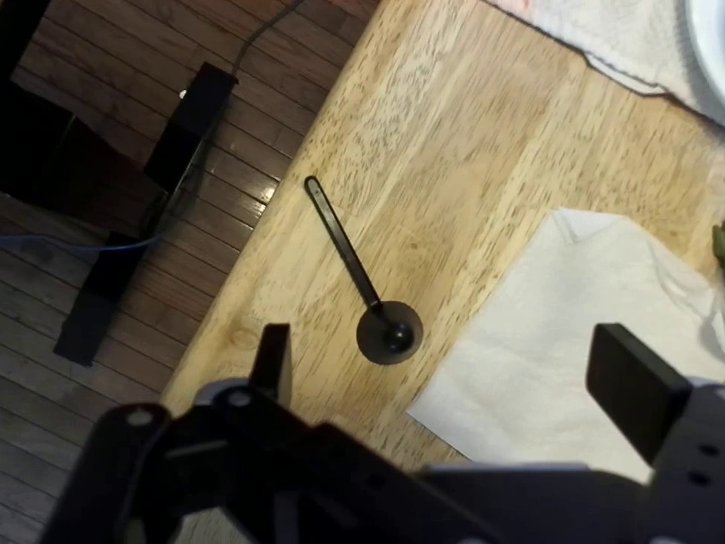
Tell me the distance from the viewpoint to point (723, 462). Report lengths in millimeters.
91
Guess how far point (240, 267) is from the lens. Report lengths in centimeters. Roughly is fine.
29
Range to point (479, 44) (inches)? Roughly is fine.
12
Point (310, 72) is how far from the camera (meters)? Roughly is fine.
1.24
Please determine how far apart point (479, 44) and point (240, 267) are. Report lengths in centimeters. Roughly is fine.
18
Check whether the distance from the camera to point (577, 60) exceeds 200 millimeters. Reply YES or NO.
YES
